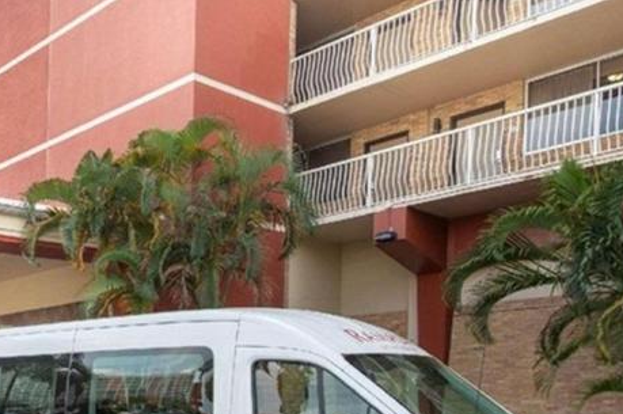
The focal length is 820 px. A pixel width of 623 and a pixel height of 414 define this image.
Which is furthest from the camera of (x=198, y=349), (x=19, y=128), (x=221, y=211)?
(x=19, y=128)

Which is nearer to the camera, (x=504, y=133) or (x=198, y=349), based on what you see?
(x=198, y=349)

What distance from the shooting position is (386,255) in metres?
14.9

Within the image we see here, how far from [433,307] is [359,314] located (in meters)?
1.65

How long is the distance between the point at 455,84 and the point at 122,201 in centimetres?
663

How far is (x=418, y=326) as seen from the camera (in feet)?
47.1

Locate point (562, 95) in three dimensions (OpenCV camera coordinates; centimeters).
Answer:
(401, -180, 1452)

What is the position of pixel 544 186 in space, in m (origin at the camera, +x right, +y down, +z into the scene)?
(2.81, -0.24, 10.86)

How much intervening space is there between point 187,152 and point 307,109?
14.8 feet

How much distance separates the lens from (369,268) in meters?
15.5

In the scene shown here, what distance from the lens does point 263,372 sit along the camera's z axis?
5.64m

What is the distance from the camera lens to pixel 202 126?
11.6 metres

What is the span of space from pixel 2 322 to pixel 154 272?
299 inches

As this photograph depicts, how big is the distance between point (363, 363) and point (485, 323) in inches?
228

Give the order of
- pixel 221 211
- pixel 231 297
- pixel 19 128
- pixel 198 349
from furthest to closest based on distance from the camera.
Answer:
pixel 19 128
pixel 231 297
pixel 221 211
pixel 198 349

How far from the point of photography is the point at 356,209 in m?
14.5

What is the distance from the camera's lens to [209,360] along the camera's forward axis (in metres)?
5.85

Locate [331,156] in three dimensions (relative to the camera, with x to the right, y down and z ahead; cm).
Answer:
(36, -99, 1681)

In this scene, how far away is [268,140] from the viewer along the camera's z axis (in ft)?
50.5

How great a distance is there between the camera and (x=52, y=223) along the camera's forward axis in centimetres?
1165

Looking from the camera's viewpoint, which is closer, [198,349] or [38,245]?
[198,349]

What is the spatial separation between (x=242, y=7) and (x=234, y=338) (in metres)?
10.4

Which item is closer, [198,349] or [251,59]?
[198,349]
